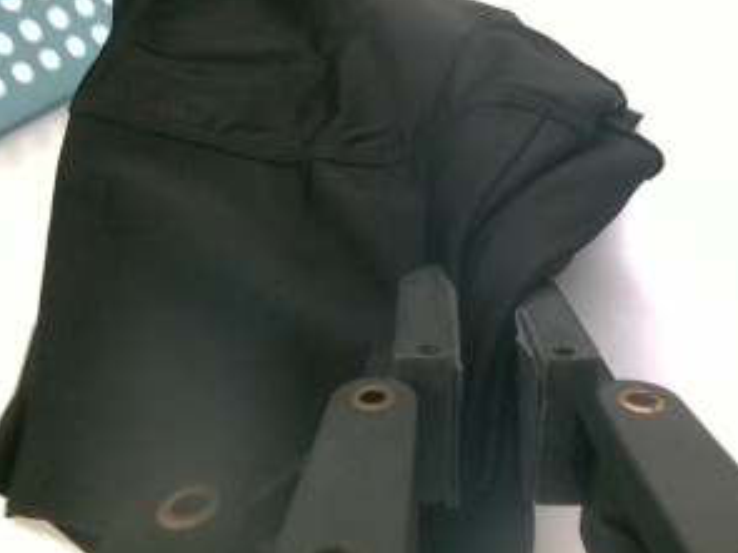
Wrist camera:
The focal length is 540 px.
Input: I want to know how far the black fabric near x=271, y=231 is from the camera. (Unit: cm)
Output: It's 17.6 cm away.
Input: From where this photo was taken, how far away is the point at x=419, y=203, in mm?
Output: I'd say 164 mm.
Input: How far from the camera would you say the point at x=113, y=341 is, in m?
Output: Close to 0.174 m.
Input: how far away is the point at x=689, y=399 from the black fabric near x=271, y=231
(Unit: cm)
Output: I'd say 13.4 cm.
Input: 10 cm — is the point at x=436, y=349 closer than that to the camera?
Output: yes
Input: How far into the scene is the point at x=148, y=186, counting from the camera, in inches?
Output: Looks like 7.3 in.
